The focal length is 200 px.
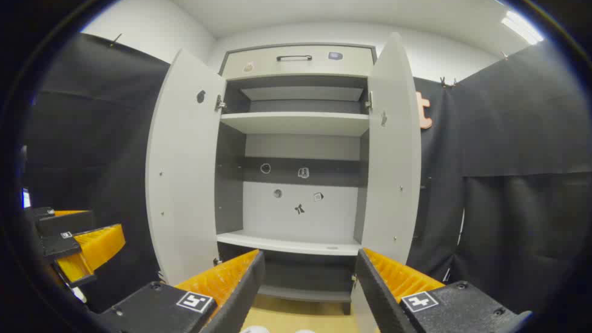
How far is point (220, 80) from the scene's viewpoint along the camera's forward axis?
53.8 centimetres

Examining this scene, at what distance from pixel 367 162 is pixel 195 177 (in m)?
0.50

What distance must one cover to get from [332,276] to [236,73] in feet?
3.02

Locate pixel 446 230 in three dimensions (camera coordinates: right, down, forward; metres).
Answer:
(0.914, 0.433, 0.866)

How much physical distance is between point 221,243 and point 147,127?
0.65 m

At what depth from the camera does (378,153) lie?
1.414 ft

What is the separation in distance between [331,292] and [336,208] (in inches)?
15.26

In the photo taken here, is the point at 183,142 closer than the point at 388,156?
No

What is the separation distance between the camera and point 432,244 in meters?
0.88

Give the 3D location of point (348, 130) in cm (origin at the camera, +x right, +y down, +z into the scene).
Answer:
(18.6, -15.0, 67.0)

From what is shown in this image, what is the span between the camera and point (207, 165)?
0.54 m

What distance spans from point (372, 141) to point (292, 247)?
428 millimetres

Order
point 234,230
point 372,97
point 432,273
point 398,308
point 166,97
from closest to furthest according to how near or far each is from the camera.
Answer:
point 398,308 < point 166,97 < point 372,97 < point 234,230 < point 432,273

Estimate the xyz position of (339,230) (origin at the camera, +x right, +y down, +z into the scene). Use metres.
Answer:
(0.186, 0.311, 0.774)

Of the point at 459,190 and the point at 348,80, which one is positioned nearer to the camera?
the point at 348,80

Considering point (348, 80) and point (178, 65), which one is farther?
point (348, 80)

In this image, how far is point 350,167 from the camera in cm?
78.3

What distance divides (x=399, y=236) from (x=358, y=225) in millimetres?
419

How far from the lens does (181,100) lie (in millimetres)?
390

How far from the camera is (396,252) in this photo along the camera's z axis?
0.869 ft

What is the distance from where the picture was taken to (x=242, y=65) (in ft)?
1.85

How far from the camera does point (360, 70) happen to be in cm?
50.9

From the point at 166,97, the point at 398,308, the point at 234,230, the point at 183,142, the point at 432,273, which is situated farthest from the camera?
the point at 432,273
